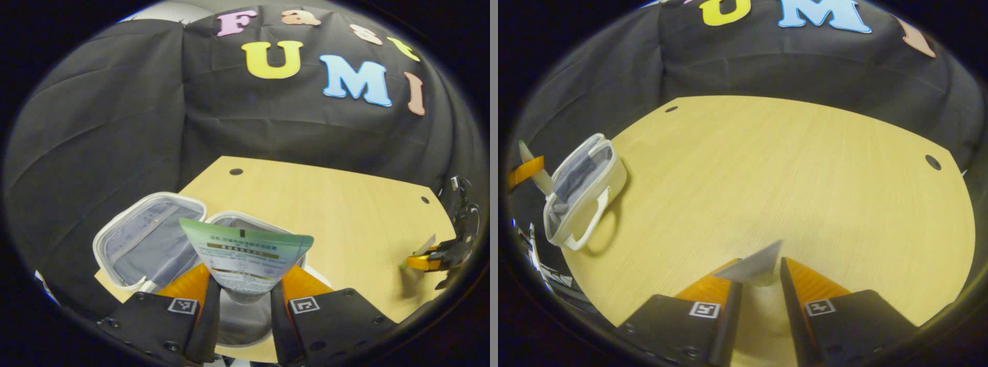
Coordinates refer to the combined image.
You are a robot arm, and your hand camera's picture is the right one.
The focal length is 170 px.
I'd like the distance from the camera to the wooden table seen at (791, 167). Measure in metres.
Its depth is about 0.236 m.
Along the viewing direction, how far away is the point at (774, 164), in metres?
That's 0.245 m.
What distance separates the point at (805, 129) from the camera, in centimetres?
The camera is 30.9 cm from the point at (805, 129).
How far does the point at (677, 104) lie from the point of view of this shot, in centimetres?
About 61.9 cm from the camera.
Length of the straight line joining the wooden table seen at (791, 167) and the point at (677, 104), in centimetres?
Just about 63.6 cm.
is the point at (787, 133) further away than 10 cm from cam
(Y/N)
Y
